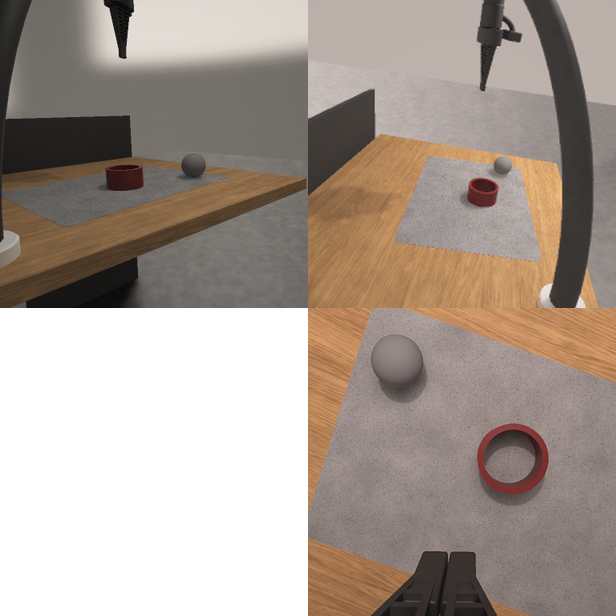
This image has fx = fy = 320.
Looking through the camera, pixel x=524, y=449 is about 454 millimetres away.
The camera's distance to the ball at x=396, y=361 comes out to 387 millimetres.
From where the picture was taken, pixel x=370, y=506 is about 469 millimetres away.
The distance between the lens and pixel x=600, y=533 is 460 millimetres.
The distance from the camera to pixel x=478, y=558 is 469 millimetres.
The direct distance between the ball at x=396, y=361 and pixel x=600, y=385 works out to 280 millimetres.
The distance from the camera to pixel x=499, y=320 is 443 millimetres.
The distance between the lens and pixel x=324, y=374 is 457 millimetres.
